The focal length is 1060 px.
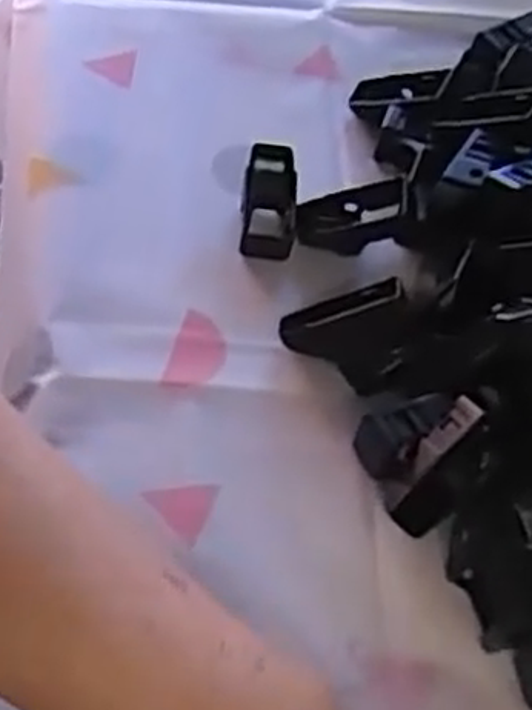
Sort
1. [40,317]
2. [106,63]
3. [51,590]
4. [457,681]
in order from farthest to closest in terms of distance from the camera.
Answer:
[106,63] → [40,317] → [457,681] → [51,590]

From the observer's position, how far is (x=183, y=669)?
0.834 feet

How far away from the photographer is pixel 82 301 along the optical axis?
41.9 centimetres

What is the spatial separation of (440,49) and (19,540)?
1.192 feet

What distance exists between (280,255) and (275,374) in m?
0.06

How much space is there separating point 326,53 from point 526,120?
12.9 cm

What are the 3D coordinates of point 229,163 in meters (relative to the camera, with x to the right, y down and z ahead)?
(-0.016, -0.086, 0.472)

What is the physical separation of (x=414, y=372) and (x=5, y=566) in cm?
19.9

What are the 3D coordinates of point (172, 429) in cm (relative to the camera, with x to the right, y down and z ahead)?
(-3.5, 2.7, 39.5)

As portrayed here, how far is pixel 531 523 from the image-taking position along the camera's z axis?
0.37m

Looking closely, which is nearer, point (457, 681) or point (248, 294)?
point (457, 681)

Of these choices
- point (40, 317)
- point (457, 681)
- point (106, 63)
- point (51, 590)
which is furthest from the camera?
point (106, 63)

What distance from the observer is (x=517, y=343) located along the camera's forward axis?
38.8 centimetres

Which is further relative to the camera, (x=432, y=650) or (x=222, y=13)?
(x=222, y=13)

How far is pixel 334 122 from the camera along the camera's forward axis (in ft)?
1.64

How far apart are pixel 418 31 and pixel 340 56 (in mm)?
44

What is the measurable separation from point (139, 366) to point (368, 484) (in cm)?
9.8

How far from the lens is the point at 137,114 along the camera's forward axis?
485 millimetres

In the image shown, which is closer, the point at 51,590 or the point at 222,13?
the point at 51,590

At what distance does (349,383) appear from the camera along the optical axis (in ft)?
1.36

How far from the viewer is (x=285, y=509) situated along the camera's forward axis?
15.20 inches

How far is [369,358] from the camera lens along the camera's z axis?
41.0 cm

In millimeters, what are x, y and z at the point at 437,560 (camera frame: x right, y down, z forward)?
(61, 73, 385)
